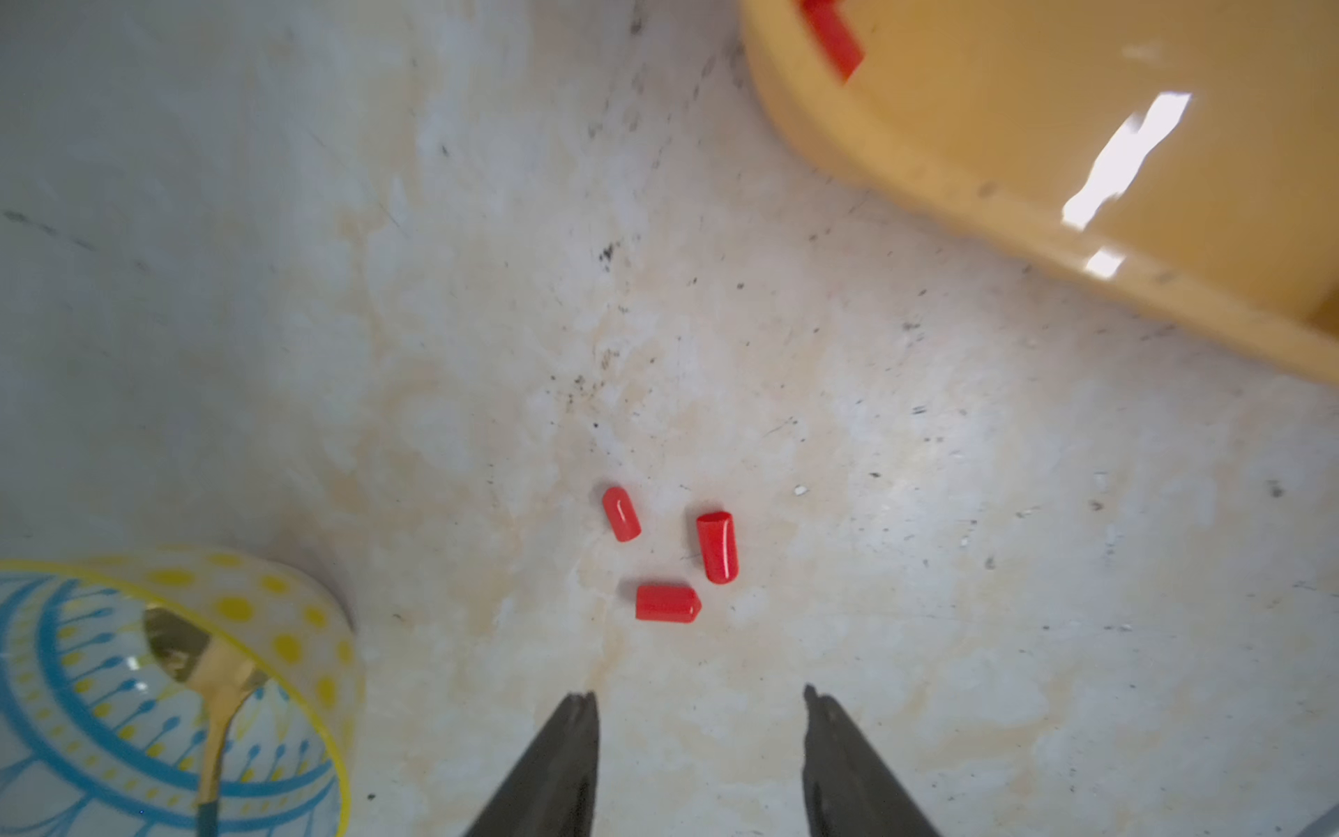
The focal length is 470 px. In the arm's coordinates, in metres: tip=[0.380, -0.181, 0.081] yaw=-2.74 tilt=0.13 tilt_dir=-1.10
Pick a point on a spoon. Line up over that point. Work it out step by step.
Spoon: at (202, 660)
Where the gripper would land: (685, 520)
Error right in the picture ≈ -0.159 m
Error up in the picture ≈ -0.034 m
Picture right, in the arm's axes = (cos(yaw), sin(yaw)) = (cos(-2.74), sin(-2.74)) = (-0.920, -0.391)
Picture up, in the arm's axes = (-sin(yaw), cos(yaw)) = (0.391, -0.920)
Move = error right × picture right + error up × picture up = -0.159 × (-0.920, -0.391) + (-0.034) × (0.391, -0.920) = (0.133, 0.093) m
Target = tip + move = (0.380, -0.181) + (0.133, 0.093) = (0.513, -0.088) m
Distance to move = √(0.133² + 0.093²) = 0.162 m
Lined up to begin with (within 0.02 m)? 0.162 ≥ 0.02, so no
